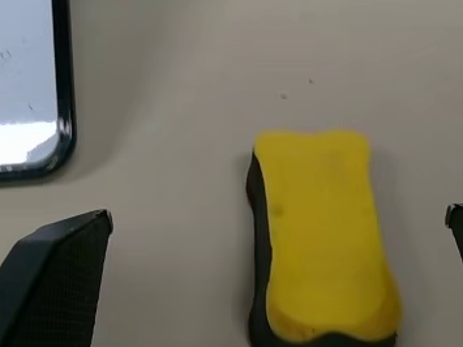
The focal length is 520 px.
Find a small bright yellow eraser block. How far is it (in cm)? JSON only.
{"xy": [330, 279], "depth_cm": 12.7}
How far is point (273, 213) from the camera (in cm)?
13.9
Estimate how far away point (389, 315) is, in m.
0.121
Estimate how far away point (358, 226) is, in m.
0.139
